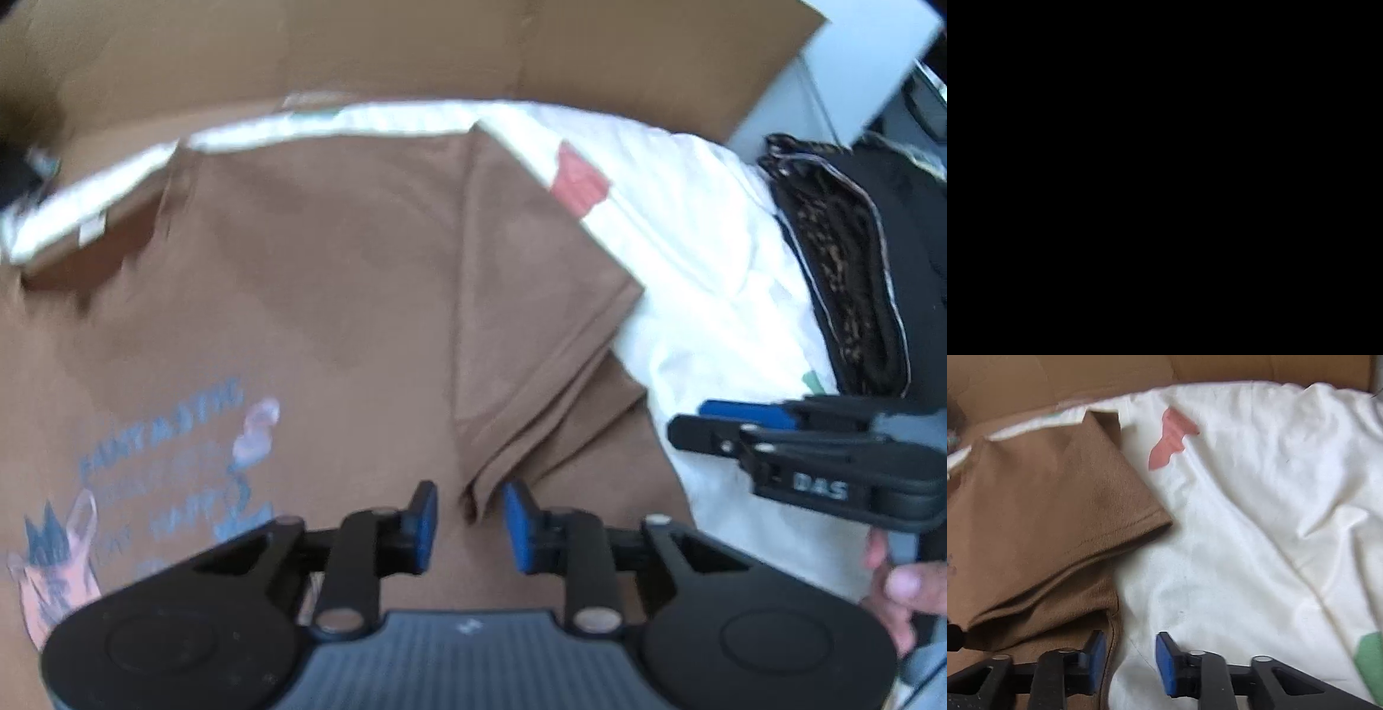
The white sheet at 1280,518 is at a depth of 0.193 m.
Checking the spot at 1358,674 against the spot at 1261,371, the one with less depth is the spot at 1358,674.
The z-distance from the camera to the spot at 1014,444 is 0.334 m.
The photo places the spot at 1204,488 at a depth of 0.214 m.
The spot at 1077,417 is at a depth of 0.345 m.
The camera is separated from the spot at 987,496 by 0.290 m.
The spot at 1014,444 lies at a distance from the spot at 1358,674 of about 0.399 m.
